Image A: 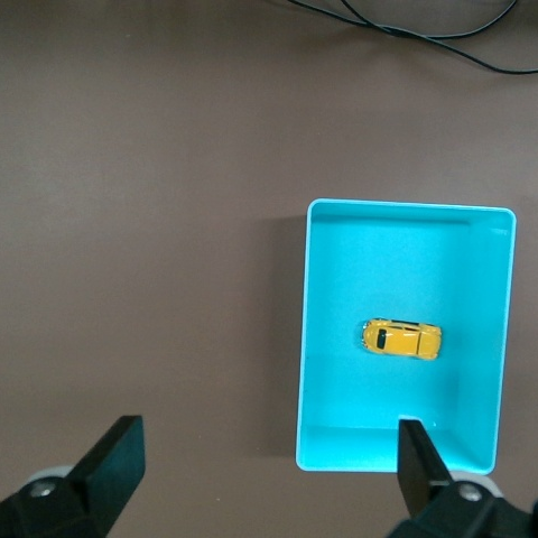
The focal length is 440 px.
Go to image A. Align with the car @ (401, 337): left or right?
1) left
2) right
2
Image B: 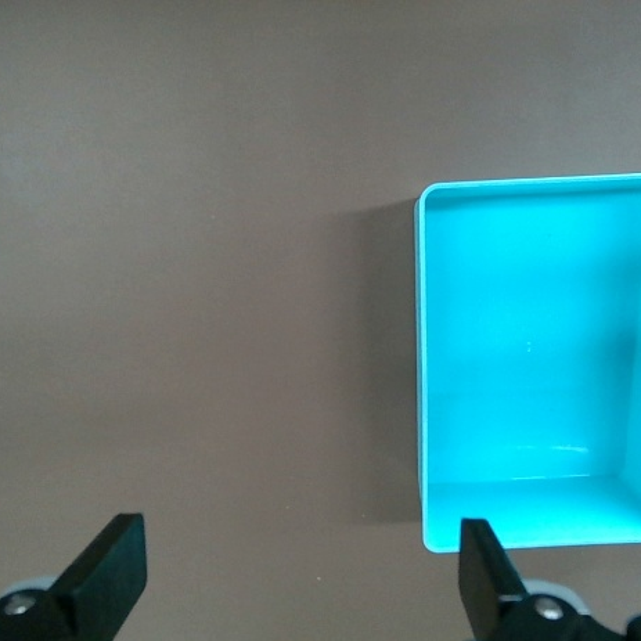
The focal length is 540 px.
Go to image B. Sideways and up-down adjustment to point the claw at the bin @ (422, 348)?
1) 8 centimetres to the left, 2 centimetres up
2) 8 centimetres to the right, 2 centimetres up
2
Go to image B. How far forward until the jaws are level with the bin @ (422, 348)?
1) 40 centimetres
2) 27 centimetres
2
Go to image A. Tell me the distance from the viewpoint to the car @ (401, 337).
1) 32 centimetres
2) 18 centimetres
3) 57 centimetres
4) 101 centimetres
3
